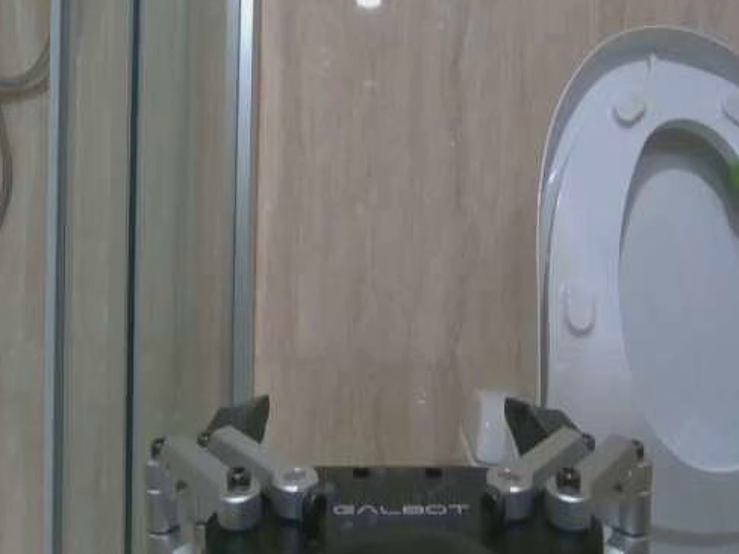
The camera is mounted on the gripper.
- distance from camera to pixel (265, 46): 90.5cm
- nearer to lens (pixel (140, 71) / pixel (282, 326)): Pixel (140, 71)
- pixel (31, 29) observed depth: 88.1cm
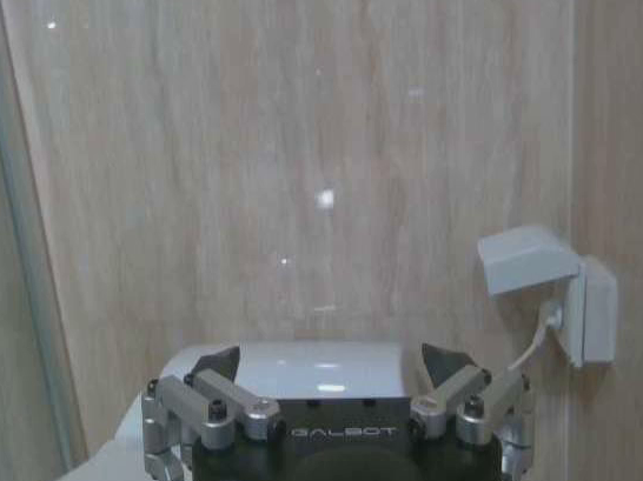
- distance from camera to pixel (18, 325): 77.6cm
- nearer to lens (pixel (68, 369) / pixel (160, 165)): Pixel (160, 165)
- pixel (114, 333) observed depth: 79.3cm
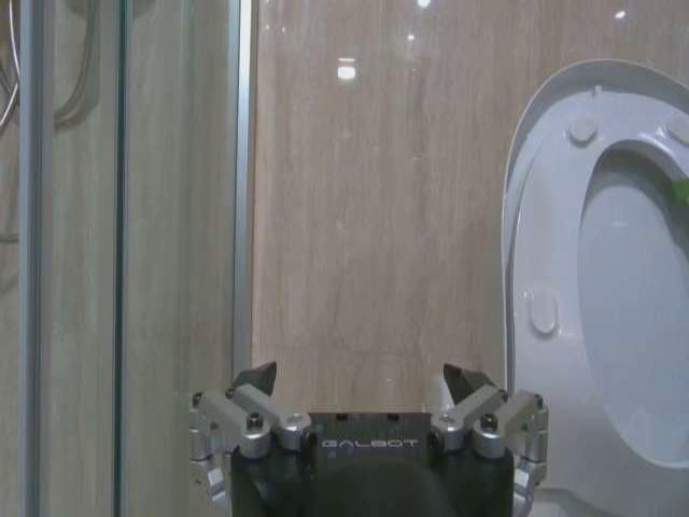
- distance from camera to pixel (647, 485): 40.2cm
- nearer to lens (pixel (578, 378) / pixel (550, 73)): Pixel (578, 378)
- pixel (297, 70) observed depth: 78.1cm
